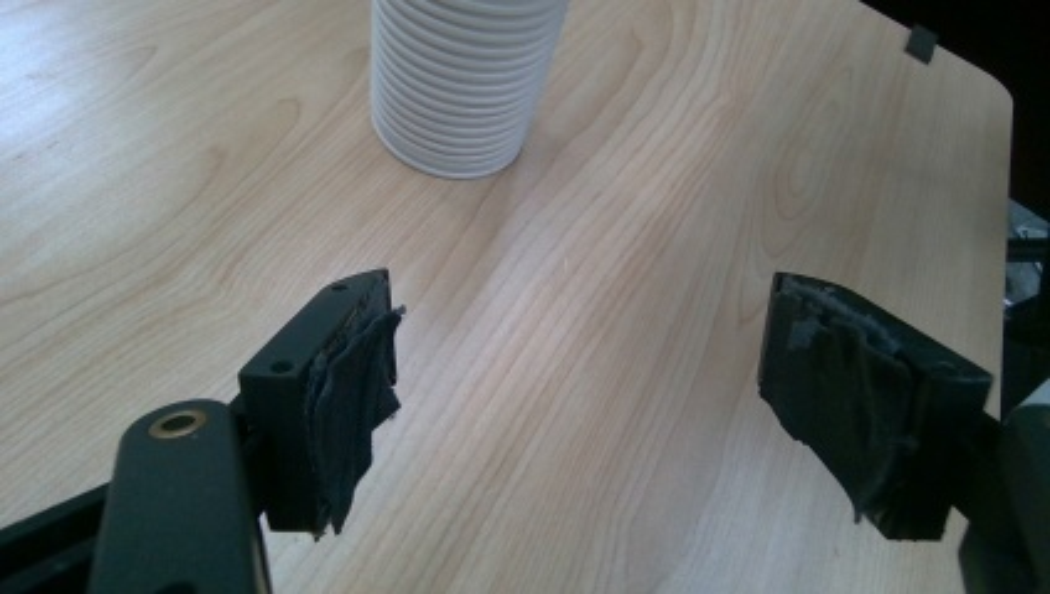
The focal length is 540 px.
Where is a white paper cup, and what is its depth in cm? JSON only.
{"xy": [461, 50], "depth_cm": 18.5}
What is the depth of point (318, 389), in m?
0.072
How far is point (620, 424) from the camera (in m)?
0.201
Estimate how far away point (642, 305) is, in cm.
23.0
